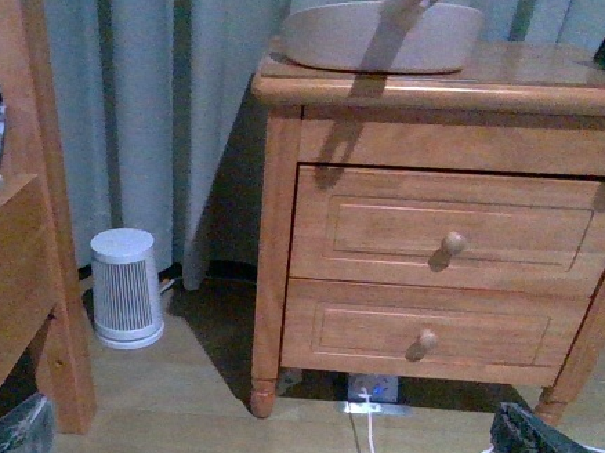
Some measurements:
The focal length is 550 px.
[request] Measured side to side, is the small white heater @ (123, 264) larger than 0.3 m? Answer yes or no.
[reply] No
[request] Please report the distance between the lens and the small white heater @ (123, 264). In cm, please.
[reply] Roughly 89.9 cm from the viewpoint.
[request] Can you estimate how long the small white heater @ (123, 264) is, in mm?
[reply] About 211 mm, I think.
